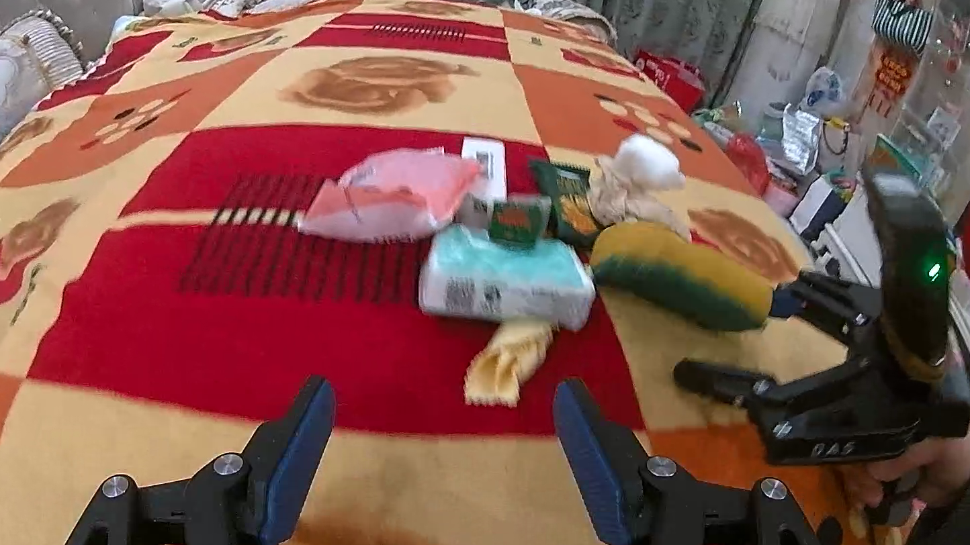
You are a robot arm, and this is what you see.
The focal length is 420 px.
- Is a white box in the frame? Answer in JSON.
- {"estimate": true}
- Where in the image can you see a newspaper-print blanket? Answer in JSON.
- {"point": null}
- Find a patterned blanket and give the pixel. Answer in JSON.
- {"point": [381, 335]}
